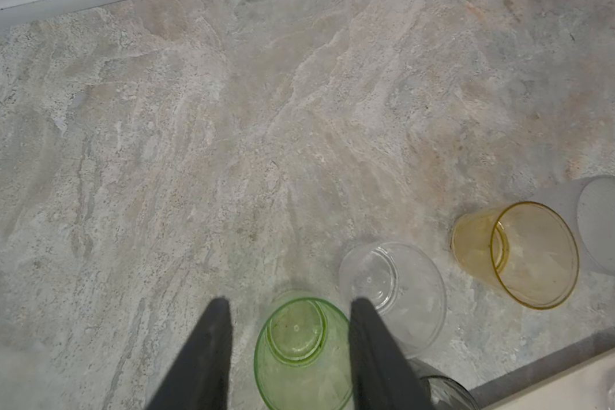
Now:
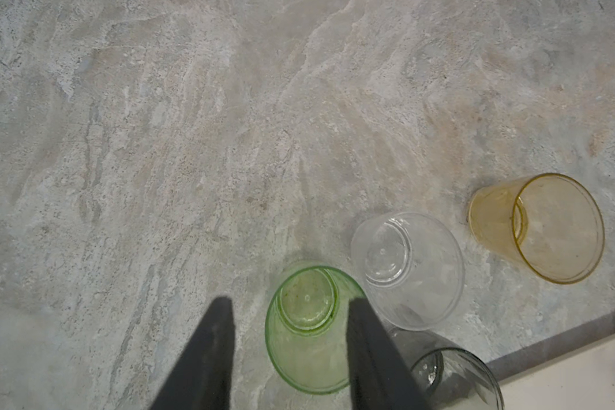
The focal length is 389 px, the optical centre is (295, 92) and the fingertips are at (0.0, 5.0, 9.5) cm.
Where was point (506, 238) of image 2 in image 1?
[485, 266]
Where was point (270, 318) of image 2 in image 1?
[260, 350]
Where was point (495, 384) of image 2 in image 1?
out of view
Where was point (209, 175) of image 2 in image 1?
[200, 207]
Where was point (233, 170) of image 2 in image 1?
[223, 201]
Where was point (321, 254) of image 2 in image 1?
[309, 284]
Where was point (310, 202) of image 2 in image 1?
[298, 232]
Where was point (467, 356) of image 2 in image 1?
[452, 383]
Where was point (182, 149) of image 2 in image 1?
[173, 182]
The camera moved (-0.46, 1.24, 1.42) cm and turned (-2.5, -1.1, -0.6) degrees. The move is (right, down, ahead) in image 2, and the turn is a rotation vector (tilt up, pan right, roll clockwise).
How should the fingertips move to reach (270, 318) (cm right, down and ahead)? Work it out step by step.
In image 1: (260, 350)
Lens distortion: small
With the camera's turn undone = (260, 350) rotated by (2.5, 1.1, 0.6) degrees = (266, 326)
Shift in y = 326 - 318 = 8 px, too small to triangulate
Estimated depth ≈ 26.6 cm
Right of the camera ≈ -1.7 cm
Down from the camera ≈ 14.5 cm
Offset = (right, down, depth) - fingertips = (-1.7, 14.5, 26.6) - (0.0, 5.0, 9.5) = (-1.7, 9.5, 17.1) cm
Is that point where the fingertips would close? no
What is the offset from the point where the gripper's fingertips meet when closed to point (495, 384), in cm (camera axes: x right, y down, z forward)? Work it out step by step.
In image 1: out of view, so can't triangulate
Estimated depth ≈ 25.9 cm
Right of the camera ≈ 13.4 cm
Down from the camera ≈ 18.2 cm
Offset = (right, down, depth) - fingertips = (13.4, 18.2, 25.9) - (0.0, 5.0, 9.5) = (13.4, 13.2, 16.4) cm
Is that point where the fingertips would close? no
